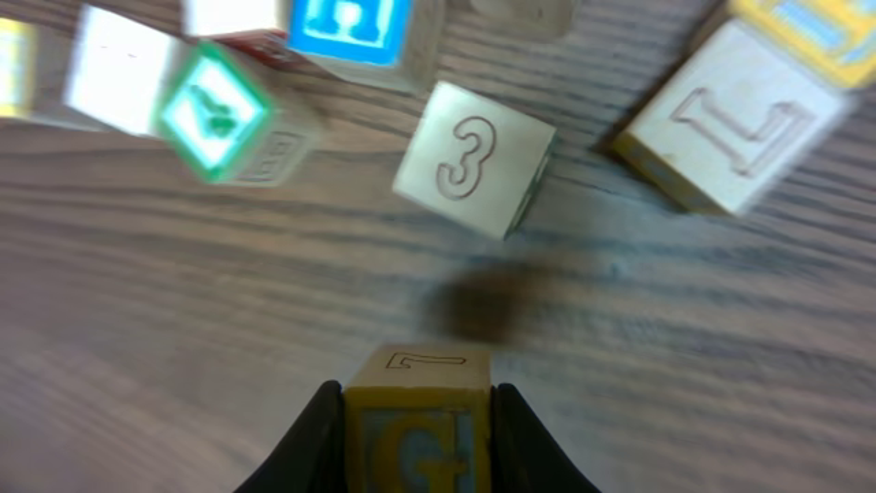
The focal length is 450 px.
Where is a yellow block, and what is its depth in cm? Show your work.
Pixel: (418, 390)
Edge pixels: (346, 419), (489, 419)
Size in the image = 489 - 346 = 143 px
Real size ≈ 2.5 cm
Distance = focal length × real size / size in the image = 450 × 2.5 / 143 = 7.9 cm
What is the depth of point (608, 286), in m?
0.129
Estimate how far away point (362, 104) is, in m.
0.143
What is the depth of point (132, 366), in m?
0.176
